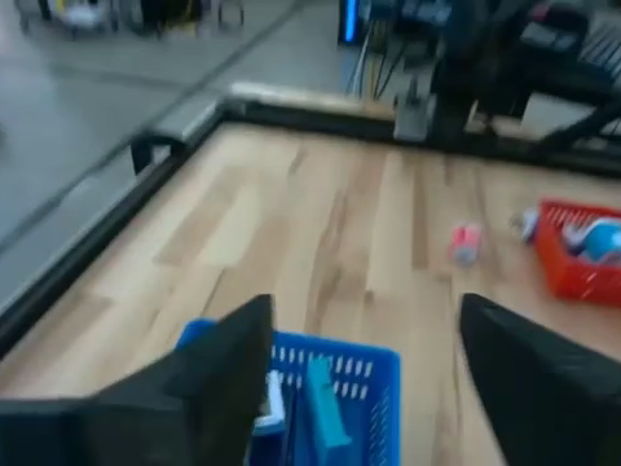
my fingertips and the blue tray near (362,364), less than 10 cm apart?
No
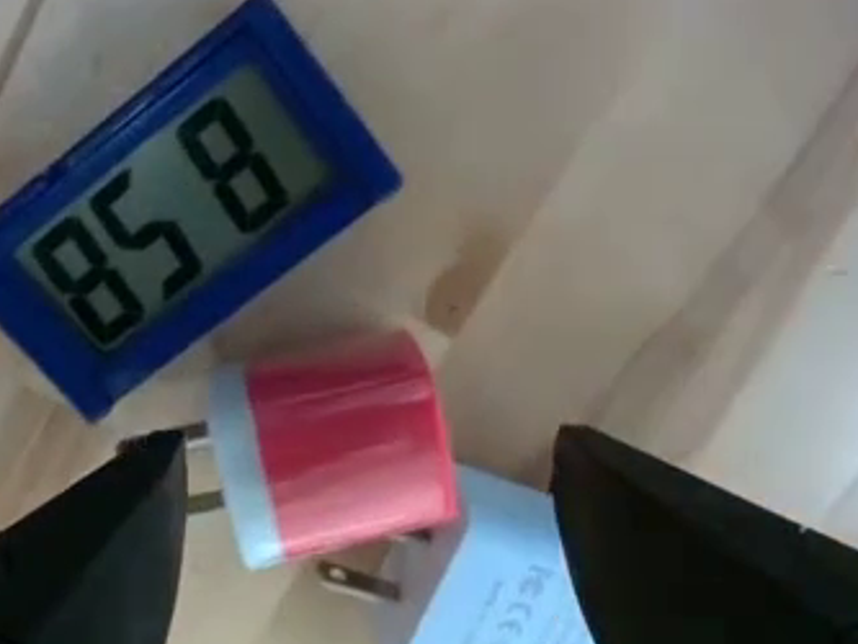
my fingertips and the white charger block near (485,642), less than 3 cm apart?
No
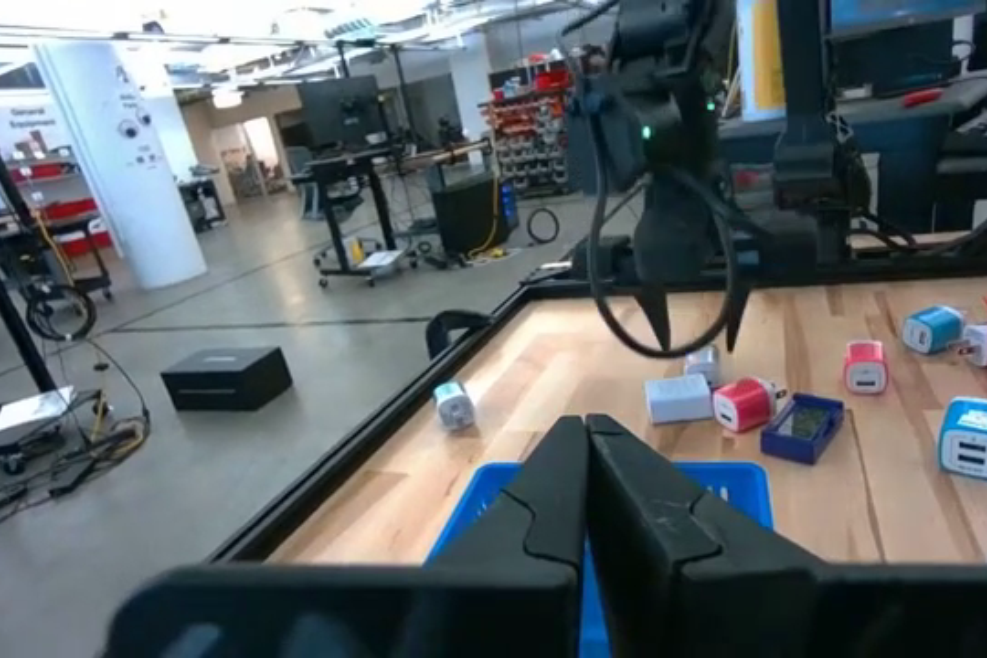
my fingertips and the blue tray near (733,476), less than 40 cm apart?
Yes
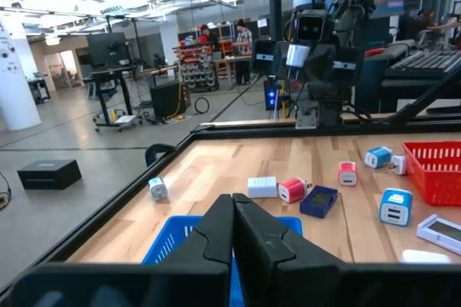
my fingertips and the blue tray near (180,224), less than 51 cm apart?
Yes
